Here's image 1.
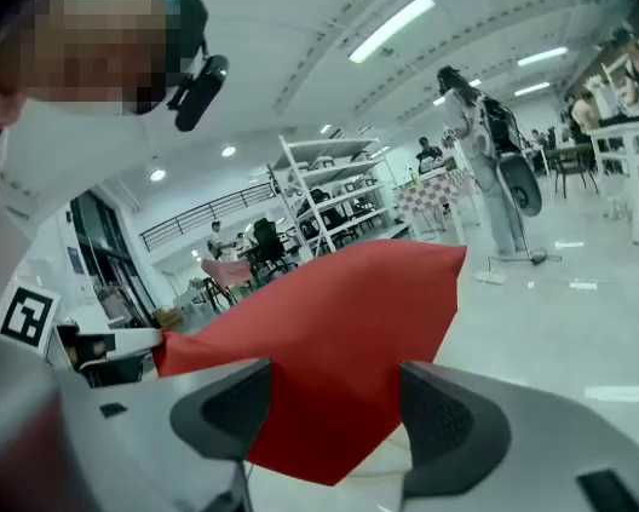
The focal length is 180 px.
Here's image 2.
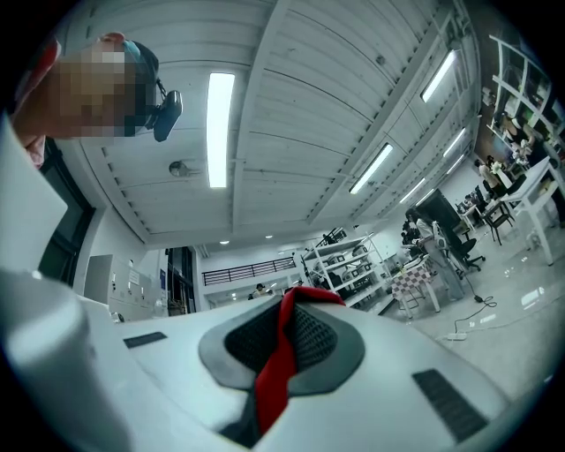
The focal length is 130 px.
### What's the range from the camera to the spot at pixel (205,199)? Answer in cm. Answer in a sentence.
The z-distance from the camera to the spot at pixel (205,199) is 197 cm.

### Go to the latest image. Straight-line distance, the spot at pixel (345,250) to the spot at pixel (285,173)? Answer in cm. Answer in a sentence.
Going straight from the spot at pixel (345,250) to the spot at pixel (285,173) covers 266 cm.

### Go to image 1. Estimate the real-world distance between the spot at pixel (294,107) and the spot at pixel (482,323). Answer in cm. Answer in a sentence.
distance from the spot at pixel (294,107) to the spot at pixel (482,323) is roughly 372 cm

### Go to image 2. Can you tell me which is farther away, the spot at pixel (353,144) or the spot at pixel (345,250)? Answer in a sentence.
Ranking the spot at pixel (353,144) and the spot at pixel (345,250) by depth, the farther comes out as the spot at pixel (345,250).

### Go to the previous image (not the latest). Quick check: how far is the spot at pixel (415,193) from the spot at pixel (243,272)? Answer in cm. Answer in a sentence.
Measured in 3D, the distance from the spot at pixel (415,193) to the spot at pixel (243,272) is 266 cm.

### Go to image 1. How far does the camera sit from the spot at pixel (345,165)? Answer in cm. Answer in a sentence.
The depth of the spot at pixel (345,165) is 250 cm.

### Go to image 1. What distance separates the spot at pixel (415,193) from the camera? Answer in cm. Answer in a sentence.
The image puts the spot at pixel (415,193) at a depth of 174 cm.

